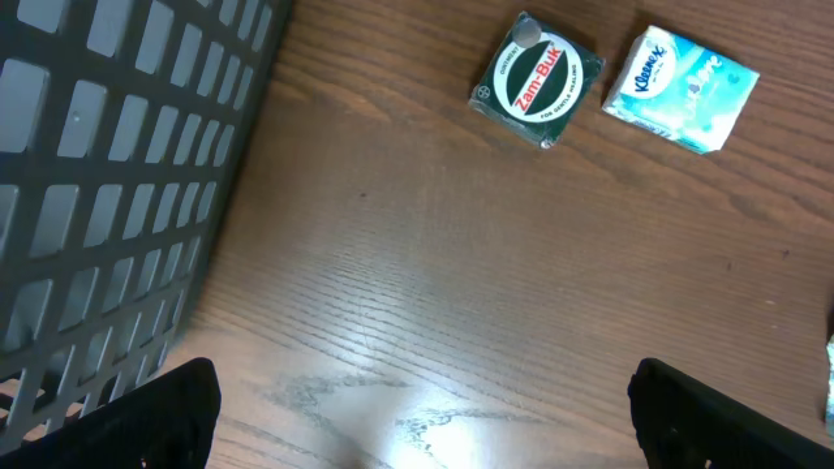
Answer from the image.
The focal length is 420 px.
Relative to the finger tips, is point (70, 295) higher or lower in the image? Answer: higher
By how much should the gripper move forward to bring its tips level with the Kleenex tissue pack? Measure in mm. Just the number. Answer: 201
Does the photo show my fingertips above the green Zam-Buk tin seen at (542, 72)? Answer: no
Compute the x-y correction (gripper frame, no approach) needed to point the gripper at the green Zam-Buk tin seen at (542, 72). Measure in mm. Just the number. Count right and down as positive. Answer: [+77, -48]
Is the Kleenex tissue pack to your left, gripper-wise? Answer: no
